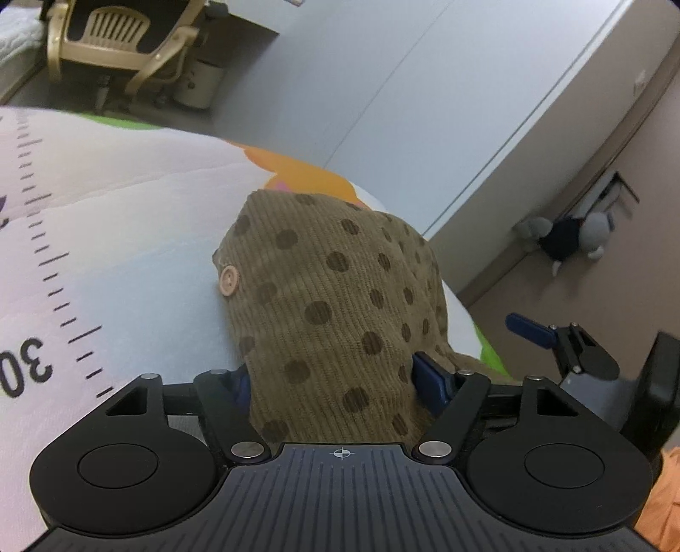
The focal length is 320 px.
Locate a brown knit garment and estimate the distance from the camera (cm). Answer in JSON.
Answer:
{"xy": [327, 306], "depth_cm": 12.4}

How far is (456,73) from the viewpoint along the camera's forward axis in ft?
1.875

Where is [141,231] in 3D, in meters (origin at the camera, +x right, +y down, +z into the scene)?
(-0.118, -0.035, 0.164)

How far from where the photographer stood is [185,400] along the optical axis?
8.1 cm

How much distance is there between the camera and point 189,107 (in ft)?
4.822

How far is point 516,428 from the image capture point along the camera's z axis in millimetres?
65

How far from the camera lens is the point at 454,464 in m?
0.060

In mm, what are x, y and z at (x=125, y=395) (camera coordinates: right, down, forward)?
(-63, 31, 76)

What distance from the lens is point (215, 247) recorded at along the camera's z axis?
194mm

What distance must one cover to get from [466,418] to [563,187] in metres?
1.063

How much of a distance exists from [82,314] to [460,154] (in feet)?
2.194

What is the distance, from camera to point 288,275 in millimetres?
128

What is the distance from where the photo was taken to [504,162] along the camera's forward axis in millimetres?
539

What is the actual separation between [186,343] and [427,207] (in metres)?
0.611

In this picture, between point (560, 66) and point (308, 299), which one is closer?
point (308, 299)

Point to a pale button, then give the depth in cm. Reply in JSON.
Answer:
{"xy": [229, 280], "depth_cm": 13.2}

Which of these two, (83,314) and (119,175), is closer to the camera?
(83,314)

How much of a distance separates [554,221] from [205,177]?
1.000 meters

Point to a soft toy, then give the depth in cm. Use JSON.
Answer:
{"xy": [565, 237], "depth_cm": 79.7}

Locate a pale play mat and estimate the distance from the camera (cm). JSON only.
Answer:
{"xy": [127, 237], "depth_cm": 15.5}

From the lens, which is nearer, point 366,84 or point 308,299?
point 308,299
